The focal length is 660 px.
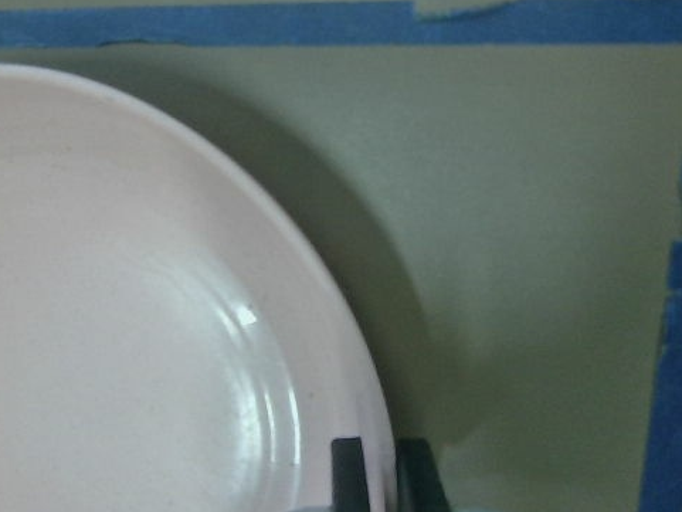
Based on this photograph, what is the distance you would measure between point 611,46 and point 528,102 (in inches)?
0.80

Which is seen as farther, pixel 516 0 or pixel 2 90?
pixel 2 90

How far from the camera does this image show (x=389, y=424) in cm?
16.2

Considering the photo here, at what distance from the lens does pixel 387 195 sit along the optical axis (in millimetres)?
160

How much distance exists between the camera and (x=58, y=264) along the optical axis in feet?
0.595

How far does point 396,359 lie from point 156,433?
0.238 feet

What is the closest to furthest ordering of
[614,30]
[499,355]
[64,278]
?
[614,30], [499,355], [64,278]

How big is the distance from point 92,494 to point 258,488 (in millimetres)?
54

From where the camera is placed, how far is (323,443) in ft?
0.563

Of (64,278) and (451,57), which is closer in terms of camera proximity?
(451,57)

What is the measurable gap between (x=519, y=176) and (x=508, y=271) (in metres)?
0.023

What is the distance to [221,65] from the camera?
16.3 cm

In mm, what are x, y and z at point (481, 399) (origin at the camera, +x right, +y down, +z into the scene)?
(35, 36, 165)

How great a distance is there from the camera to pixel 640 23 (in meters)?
0.139

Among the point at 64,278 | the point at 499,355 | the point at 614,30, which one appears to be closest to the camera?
the point at 614,30

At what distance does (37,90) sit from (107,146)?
2.2 cm

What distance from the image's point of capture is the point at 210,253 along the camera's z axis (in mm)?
169

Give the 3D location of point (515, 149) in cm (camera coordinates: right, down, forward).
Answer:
(4.0, -2.4, 15.0)

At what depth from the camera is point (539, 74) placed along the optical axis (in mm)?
146

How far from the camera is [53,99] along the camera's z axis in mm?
163

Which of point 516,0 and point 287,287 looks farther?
point 287,287

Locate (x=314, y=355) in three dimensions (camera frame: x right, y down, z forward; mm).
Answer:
(-7, 25, 168)

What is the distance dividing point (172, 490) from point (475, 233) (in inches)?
4.42
